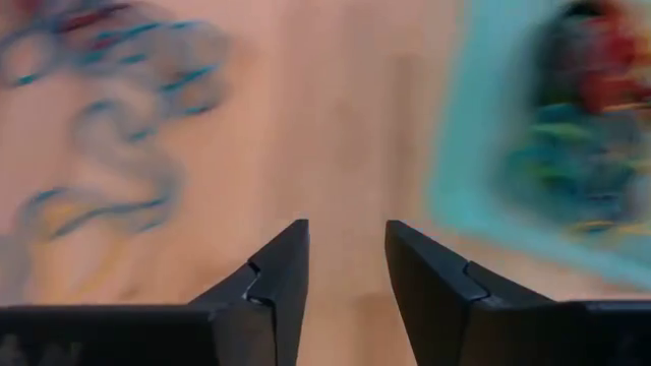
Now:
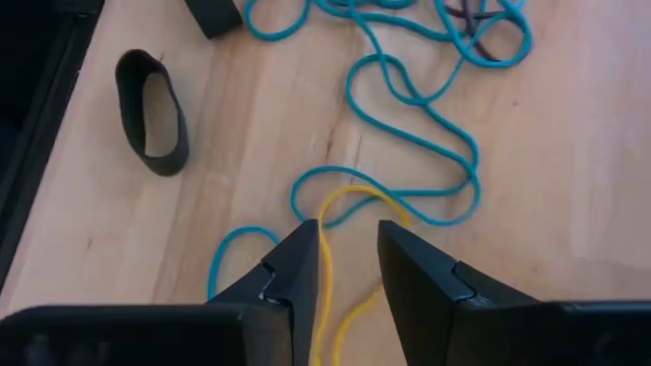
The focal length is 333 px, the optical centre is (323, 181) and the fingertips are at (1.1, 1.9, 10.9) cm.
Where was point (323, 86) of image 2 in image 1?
[58, 124]
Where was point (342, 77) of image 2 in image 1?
[73, 117]
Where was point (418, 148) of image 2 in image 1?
[129, 173]
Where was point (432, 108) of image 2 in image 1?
[146, 143]
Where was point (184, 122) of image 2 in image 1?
out of view
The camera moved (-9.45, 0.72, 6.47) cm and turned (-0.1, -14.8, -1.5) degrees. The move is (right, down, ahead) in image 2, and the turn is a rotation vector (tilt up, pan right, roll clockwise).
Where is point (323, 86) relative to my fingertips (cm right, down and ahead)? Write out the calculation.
Match in image 1: (58, 124)
Lens distortion: small
With the camera's turn undone = (58, 124) rotated by (0.1, 14.8, 1.5) degrees = (178, 127)
Parallax in x = 178 - 323 = -145 px
Pixels from centre = 178 - 323 = -145 px
Depth = (focal length × move right - pixels from centre × move ahead) / parallax = (333 × (-9.45) - (-145) × 6.47) / (-145) = (-3146.85 - (-938.15)) / (-145) = -2208.7 / (-145) = 15.2 cm
Right of the camera = (x - centre x) × depth / focal length = (323 - 323) × 15.2 / 333 = 0.0 cm
Down from the camera = (y - centre y) × depth / focal length = (86 - 181) × 15.2 / 333 = -4.3 cm
Offset = (right, down, depth) - fingertips = (0.0, -4.3, 15.2) - (1.1, 1.9, 10.9) = (-1.1, -6.2, 4.3) cm
Between the fingers? no
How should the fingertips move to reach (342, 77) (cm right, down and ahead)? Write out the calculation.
Match in image 1: (73, 117)
Lens distortion: small
With the camera's turn undone = (73, 117) rotated by (0.1, 14.8, 1.5) degrees = (189, 121)
Parallax in x = 189 - 342 = -153 px
Pixels from centre = 189 - 323 = -134 px
Depth = (focal length × move right - pixels from centre × move ahead) / parallax = (333 × (-9.45) - (-134) × 6.47) / (-153) = (-3146.85 - (-866.98)) / (-153) = -2279.87 / (-153) = 14.9 cm
Right of the camera = (x - centre x) × depth / focal length = (342 - 323) × 14.9 / 333 = 0.9 cm
Down from the camera = (y - centre y) × depth / focal length = (77 - 181) × 14.9 / 333 = -4.7 cm
Offset = (right, down, depth) - fingertips = (0.9, -4.7, 14.9) - (1.1, 1.9, 10.9) = (-0.2, -6.6, 4.0) cm
Between the fingers? no
